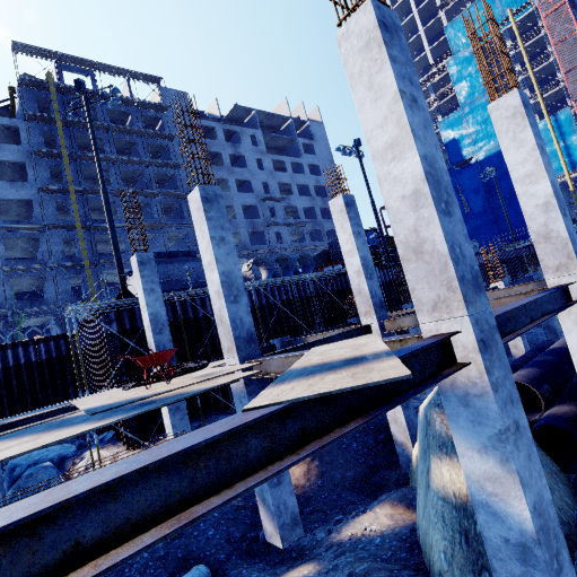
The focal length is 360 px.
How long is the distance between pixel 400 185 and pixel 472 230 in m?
62.2

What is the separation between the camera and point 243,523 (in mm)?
9669

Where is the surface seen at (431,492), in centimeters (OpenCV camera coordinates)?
(246, 352, 632)

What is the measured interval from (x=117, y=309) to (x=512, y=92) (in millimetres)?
15265

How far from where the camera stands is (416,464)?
1014cm

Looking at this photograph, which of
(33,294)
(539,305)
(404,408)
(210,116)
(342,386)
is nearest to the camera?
(342,386)

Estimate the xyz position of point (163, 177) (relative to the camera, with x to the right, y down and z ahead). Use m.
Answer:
(-16.66, -14.67, 47.22)

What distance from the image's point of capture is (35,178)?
35.6 m

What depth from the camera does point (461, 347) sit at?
4.15 m

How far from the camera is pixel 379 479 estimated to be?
11.6 metres

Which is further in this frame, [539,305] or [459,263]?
[539,305]

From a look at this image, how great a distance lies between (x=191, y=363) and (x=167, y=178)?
45.1 metres

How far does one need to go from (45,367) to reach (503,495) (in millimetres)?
22571

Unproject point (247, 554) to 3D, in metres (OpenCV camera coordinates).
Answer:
(-1.00, 6.48, 8.75)

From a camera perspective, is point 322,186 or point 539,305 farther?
point 322,186

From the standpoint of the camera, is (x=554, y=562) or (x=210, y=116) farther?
(x=210, y=116)

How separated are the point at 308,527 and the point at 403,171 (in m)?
9.41

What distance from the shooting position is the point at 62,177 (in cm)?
4098

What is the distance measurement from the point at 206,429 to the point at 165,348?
10271 mm

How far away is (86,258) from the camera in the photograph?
34660 millimetres

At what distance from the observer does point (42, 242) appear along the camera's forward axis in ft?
114

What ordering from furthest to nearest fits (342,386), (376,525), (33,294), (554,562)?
(33,294) → (376,525) → (554,562) → (342,386)

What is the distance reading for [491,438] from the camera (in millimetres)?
4031
